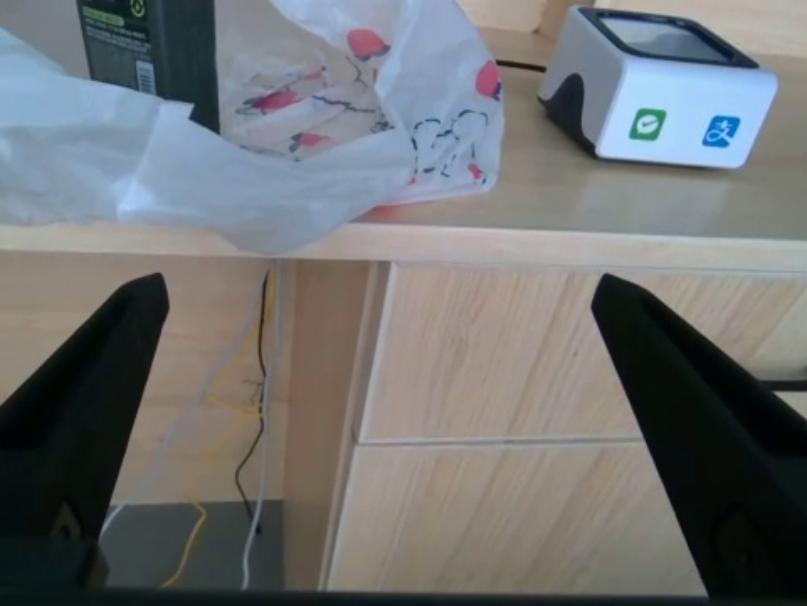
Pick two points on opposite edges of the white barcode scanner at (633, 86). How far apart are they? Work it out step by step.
True size ≈ 13.5 cm
Opposite edges: (545, 77), (770, 102)
Size in the image = √((770 - 545)² + (102 - 77)²) = 226 px
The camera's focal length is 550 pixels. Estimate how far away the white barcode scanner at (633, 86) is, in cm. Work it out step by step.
Depth = focal length · true size / size in the image = 550 · 13.5 / 226 = 32.9 cm
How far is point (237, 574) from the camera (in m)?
1.009
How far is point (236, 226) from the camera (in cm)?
15.1
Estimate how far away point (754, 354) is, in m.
0.327
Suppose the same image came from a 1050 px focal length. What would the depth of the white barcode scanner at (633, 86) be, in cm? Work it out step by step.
Depth = focal length · true size / size in the image = 1050 · 13.5 / 226 = 62.7 cm
